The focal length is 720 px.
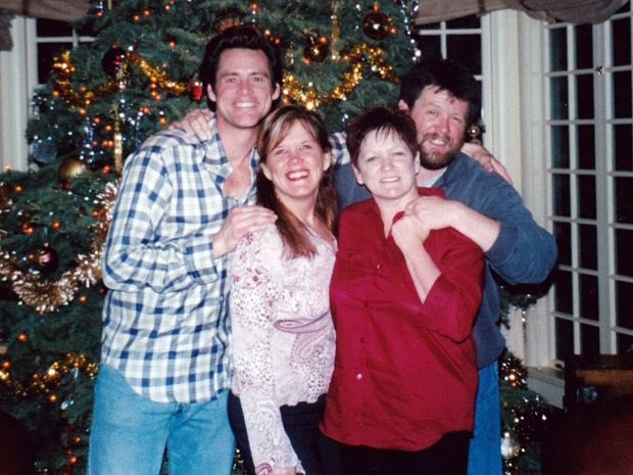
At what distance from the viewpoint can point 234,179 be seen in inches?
82.0

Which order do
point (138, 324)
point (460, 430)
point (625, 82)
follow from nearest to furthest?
point (460, 430) → point (138, 324) → point (625, 82)

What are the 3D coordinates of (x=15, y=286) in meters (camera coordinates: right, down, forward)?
(-1.39, 0.23, 3.33)

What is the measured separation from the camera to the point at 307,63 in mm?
3061

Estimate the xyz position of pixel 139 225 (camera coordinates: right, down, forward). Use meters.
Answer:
(-0.46, -0.03, 1.87)

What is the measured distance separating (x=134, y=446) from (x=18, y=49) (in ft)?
11.3

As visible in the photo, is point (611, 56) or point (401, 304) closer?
point (401, 304)

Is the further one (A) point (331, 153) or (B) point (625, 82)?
(B) point (625, 82)

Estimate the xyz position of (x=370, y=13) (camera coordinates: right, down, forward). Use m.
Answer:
(0.23, -0.97, 3.14)

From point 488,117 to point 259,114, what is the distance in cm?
277

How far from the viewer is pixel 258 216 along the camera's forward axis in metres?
1.79

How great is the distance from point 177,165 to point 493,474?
1.36 metres

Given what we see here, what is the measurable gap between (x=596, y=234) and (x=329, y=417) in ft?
9.85

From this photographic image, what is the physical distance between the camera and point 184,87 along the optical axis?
3160 millimetres

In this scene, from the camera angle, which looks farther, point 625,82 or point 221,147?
point 625,82

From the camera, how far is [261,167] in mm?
1951

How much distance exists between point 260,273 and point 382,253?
30 cm

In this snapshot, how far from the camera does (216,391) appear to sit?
203 cm

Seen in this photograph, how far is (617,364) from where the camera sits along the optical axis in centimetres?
332

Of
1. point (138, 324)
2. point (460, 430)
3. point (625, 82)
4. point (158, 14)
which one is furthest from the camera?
point (625, 82)

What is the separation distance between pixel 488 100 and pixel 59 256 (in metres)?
2.73

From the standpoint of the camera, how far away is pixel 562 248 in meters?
4.49

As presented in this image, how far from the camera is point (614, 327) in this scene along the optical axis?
4105 millimetres
